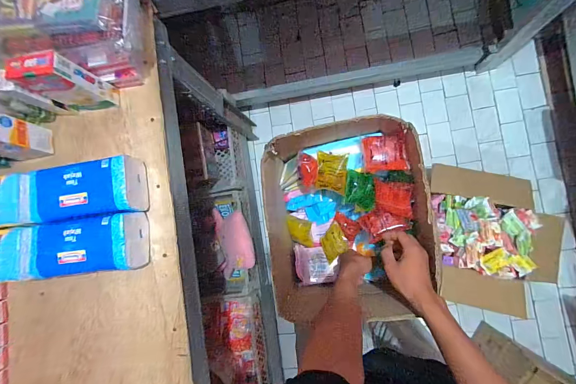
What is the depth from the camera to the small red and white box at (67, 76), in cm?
52.8
